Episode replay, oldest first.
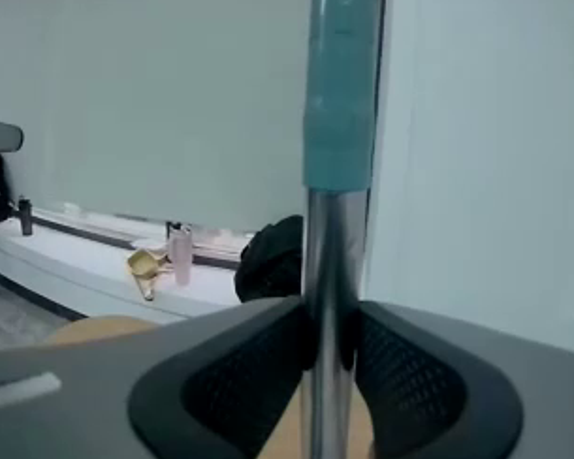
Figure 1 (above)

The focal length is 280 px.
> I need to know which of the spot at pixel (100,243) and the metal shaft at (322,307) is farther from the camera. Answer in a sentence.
That would be the spot at pixel (100,243).
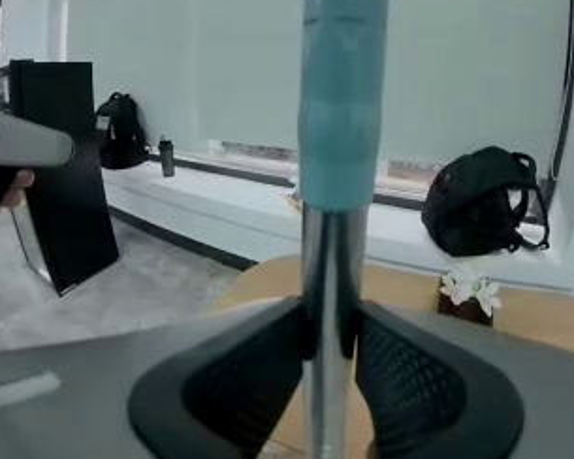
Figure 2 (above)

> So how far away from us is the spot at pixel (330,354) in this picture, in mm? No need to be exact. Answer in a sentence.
I'd say 108 millimetres.
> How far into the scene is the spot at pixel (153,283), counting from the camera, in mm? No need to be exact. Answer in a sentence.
The camera is 1420 millimetres from the spot at pixel (153,283).
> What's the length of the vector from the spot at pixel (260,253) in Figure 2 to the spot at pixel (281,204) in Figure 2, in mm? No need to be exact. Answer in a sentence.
The distance is about 254 millimetres.
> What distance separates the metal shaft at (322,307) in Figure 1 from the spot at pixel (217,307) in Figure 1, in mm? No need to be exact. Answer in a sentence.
It's about 1161 millimetres.
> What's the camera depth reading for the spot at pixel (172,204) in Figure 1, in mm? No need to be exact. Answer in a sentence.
The depth is 1333 millimetres.
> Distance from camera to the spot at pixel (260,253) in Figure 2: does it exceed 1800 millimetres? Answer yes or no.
No.
